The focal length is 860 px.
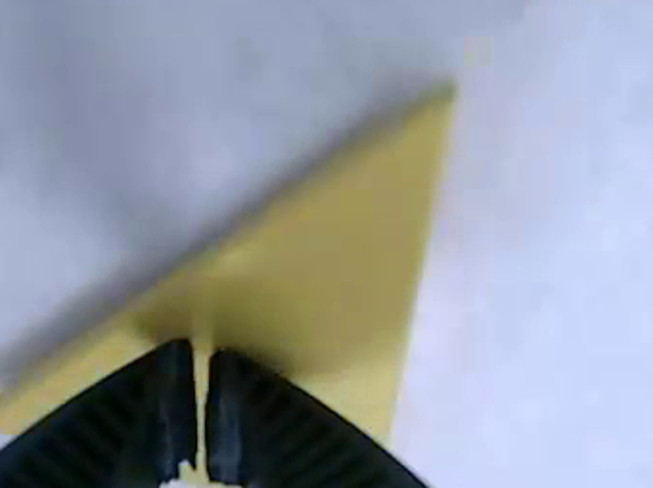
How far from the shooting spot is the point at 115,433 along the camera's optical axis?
10.8cm

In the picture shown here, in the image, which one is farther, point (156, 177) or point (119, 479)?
point (156, 177)

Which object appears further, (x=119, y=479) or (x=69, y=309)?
(x=69, y=309)

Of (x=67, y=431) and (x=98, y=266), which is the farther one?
(x=98, y=266)

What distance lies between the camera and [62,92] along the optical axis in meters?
0.13

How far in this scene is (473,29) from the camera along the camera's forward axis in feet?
0.38

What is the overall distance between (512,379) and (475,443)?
1.4 cm

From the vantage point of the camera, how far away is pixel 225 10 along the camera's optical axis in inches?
4.70

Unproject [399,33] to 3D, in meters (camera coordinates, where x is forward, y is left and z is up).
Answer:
(0.116, -0.010, 0.028)

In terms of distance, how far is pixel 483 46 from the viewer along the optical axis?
0.12 meters

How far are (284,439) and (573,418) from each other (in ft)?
0.17

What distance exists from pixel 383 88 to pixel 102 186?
0.05 m

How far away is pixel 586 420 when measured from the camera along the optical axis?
0.14 metres

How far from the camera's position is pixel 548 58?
0.12 m

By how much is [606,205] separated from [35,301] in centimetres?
9.4

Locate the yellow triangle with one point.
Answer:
(334, 261)

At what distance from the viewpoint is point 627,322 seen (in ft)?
0.42

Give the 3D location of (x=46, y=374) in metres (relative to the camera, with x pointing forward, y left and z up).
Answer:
(0.152, 0.051, -0.024)
